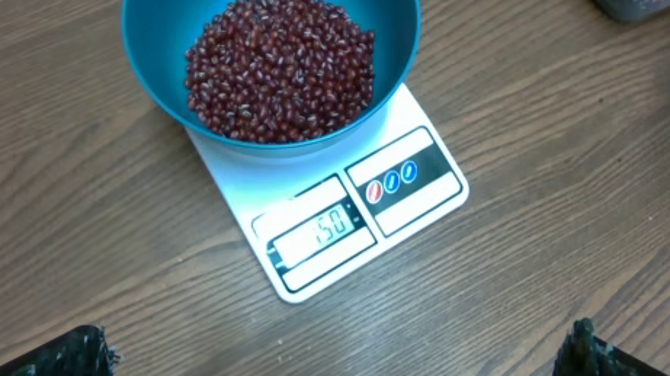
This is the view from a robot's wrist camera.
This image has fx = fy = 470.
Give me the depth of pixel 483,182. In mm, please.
That's 351mm.

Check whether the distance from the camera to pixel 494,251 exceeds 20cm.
yes

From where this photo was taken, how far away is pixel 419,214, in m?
Depth: 0.33m.

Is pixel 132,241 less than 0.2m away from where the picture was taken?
no

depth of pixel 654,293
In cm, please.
The depth is 33cm.

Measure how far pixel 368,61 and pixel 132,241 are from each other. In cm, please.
Approximately 20cm.

